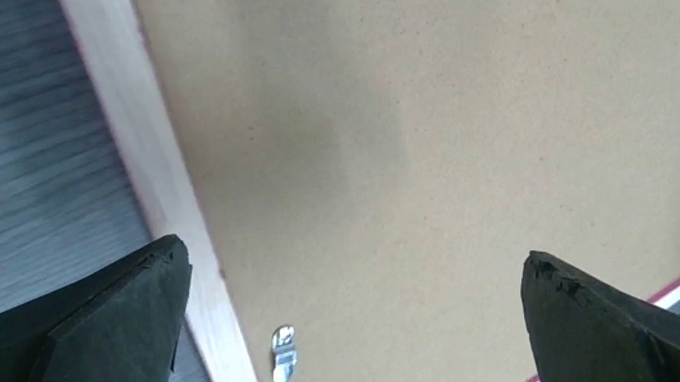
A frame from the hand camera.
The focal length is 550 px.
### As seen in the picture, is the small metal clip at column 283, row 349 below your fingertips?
yes

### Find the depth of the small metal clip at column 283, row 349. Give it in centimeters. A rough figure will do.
around 21 cm

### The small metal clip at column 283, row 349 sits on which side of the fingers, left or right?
left

